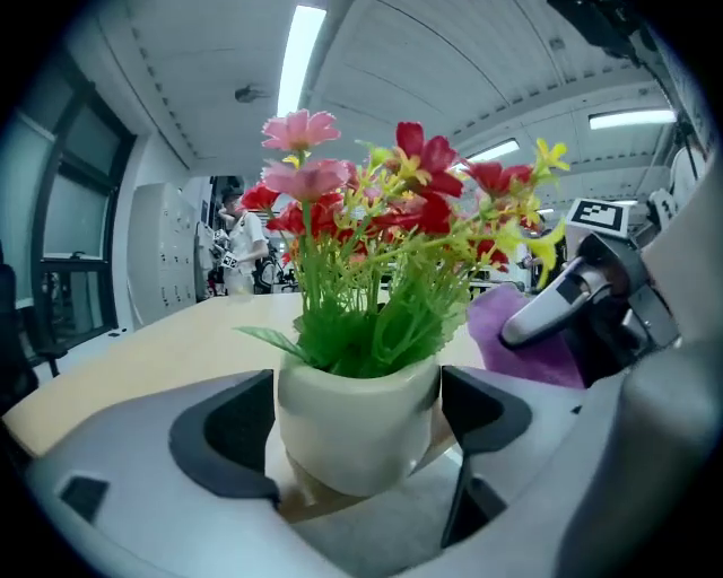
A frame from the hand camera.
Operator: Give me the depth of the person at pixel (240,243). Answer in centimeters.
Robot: 104.9 cm
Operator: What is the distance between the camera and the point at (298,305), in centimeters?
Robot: 64.9 cm
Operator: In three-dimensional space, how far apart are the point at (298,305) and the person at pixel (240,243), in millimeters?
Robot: 838 mm
